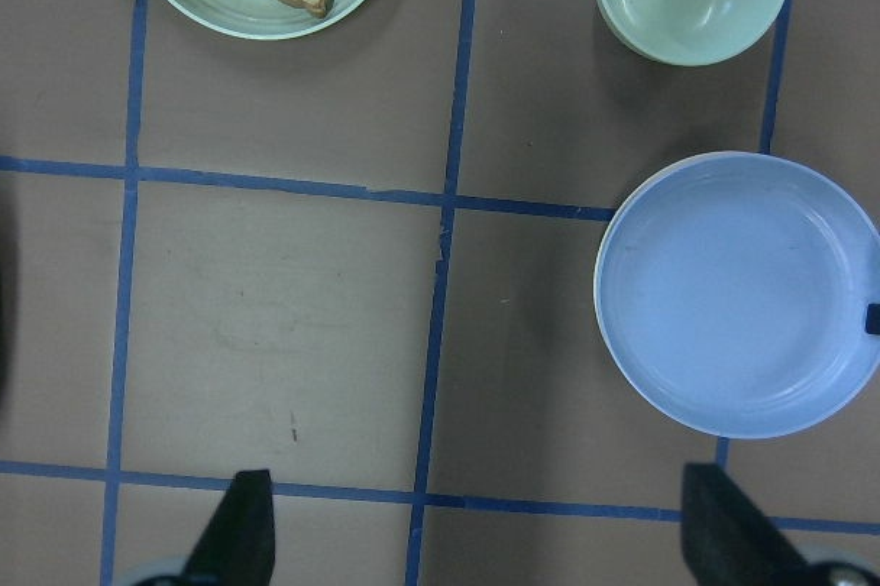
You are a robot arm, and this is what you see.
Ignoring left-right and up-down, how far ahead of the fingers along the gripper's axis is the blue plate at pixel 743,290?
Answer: Around 14.4 inches to go.
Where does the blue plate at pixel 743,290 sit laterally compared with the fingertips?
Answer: Roughly 9.3 inches right.
